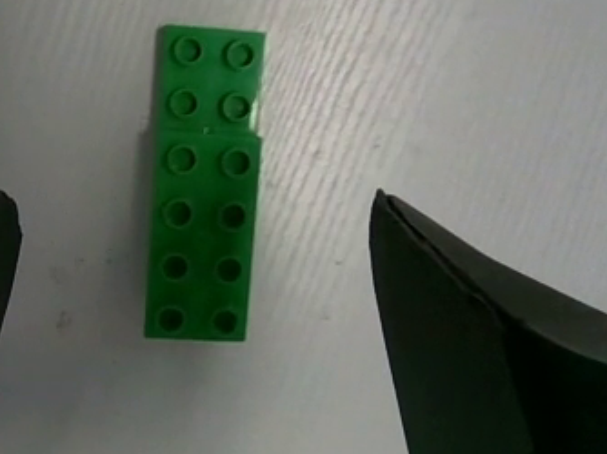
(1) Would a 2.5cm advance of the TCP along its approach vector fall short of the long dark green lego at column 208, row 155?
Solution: Yep
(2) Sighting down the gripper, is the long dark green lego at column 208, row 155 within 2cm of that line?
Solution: Nope
